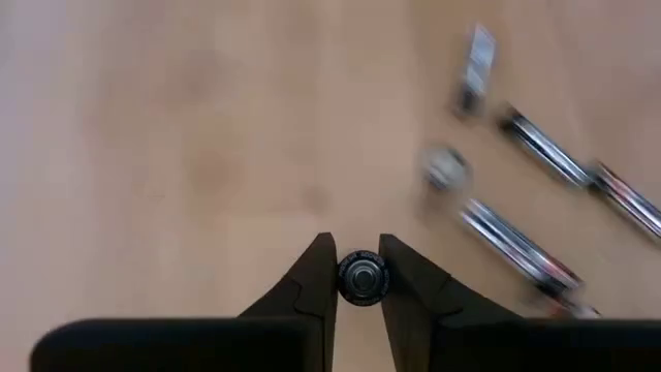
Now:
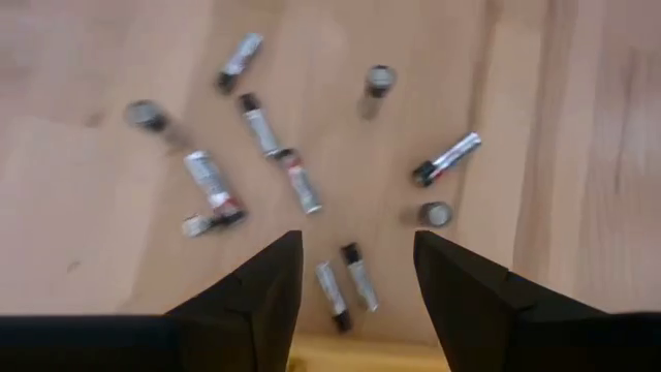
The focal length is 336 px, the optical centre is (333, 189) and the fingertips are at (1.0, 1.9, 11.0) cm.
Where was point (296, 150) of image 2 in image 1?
[599, 162]
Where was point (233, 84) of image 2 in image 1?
[477, 104]
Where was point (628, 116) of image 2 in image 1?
out of view
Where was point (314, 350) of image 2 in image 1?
out of view
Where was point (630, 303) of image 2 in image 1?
out of view
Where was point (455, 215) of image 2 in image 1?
out of view
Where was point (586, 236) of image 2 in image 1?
out of view
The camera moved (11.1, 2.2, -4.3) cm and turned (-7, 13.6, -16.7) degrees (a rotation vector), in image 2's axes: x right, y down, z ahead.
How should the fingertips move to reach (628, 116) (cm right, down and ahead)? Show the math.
Same point in image 1: out of view, so can't triangulate
Depth ~ 23.3 cm
Right of the camera ~ 20.8 cm
Down from the camera ~ -5.2 cm
From the fingertips = (right, down, depth) - fingertips = (20.8, -5.2, 23.3) - (1.0, 1.9, 11.0) = (19.8, -7.1, 12.3) cm
Between the fingers? no
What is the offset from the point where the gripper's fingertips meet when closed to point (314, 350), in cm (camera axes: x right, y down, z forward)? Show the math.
Same point in image 1: out of view, so can't triangulate
Depth ~ 16.6 cm
Right of the camera = (x - centre x) * depth / focal length = (314 - 333) * 16.6 / 336 = -0.9 cm
Down from the camera = (y - centre y) * depth / focal length = (350 - 189) * 16.6 / 336 = 8.0 cm
From the fingertips = (right, down, depth) - fingertips = (-0.9, 8.0, 16.6) - (1.0, 1.9, 11.0) = (-1.9, 6.1, 5.6) cm
Between the fingers? no
